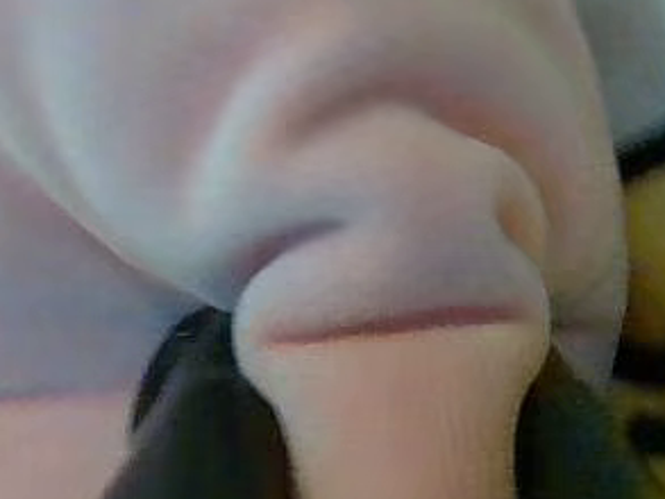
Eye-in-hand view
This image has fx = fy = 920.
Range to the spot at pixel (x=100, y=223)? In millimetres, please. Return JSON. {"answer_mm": 87}
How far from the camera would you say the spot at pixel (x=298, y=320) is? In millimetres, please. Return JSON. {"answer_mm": 73}
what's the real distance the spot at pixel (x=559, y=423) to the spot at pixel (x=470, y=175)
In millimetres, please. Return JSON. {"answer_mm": 20}
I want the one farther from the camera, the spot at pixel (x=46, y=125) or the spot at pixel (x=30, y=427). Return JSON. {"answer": "spot at pixel (x=30, y=427)"}
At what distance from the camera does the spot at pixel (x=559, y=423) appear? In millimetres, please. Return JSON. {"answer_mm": 70}
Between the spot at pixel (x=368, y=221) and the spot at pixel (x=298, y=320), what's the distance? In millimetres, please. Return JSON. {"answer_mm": 10}
